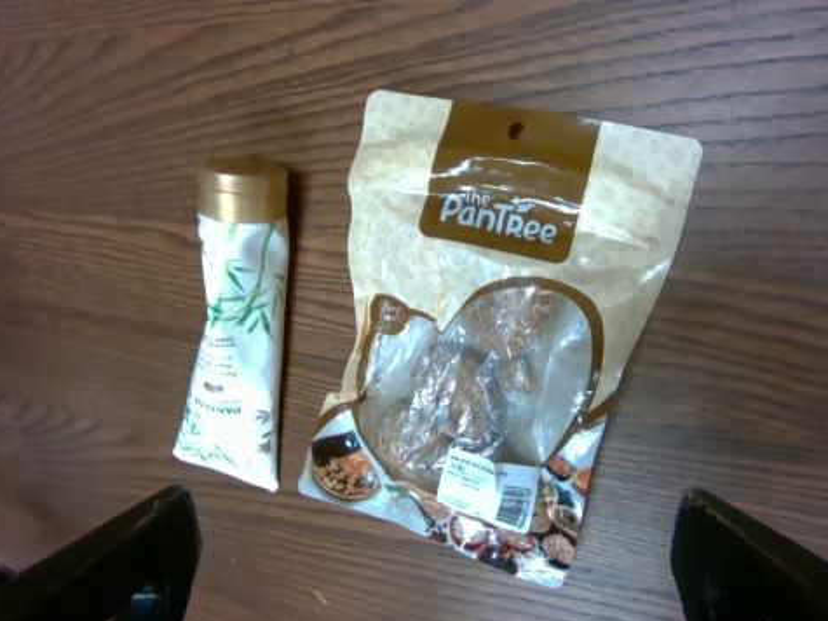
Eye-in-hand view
Q1. If only a small patch of counter is free, is the gold cap seen at (241, 182) the worse one to put there rather than the brown PanTree pouch?
A1. No.

Q2. In the sentence 'the gold cap seen at (241, 182) is ___ than the brown PanTree pouch', which word makes the sentence true, smaller or bigger?
A2. Smaller.

Q3. If the brown PanTree pouch were shoved straight toward the gold cap seen at (241, 182), which way would it slide in the camera's view, left or right?
A3. Left.

Q4. For someone facing the camera, would it be right to tell them the gold cap seen at (241, 182) is on their left compared to the brown PanTree pouch?
A4. No.

